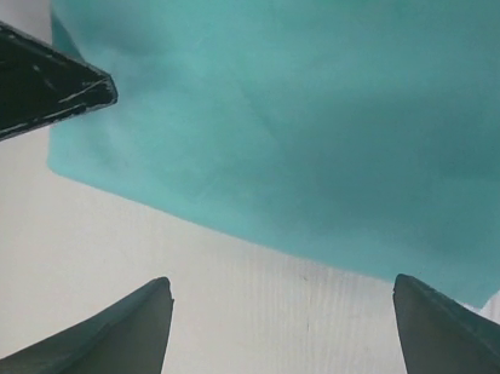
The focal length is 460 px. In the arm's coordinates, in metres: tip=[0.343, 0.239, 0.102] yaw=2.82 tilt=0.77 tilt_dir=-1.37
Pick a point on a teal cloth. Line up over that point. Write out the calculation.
Teal cloth: at (342, 101)
Spot straight below the gripper: (362, 234)
Gap right in the image ≈ -0.011 m
Gap up in the image ≈ 0.063 m
Image right, in the arm's axes = (cos(yaw), sin(yaw)) = (cos(2.82), sin(2.82)) = (-0.949, 0.316)
Image up, in the arm's axes = (-sin(yaw), cos(yaw)) = (-0.316, -0.949)
Move = gap right × image right + gap up × image up = -0.011 × (-0.949, 0.316) + 0.063 × (-0.316, -0.949) = (-0.009, -0.063) m
New position = tip + move = (0.343, 0.239) + (-0.009, -0.063) = (0.334, 0.176) m
Distance to move = √((-0.009)² + (-0.063)²) = 0.064 m
Lined up to begin with (within 0.02 m)? 0.064 ≥ 0.02, so no
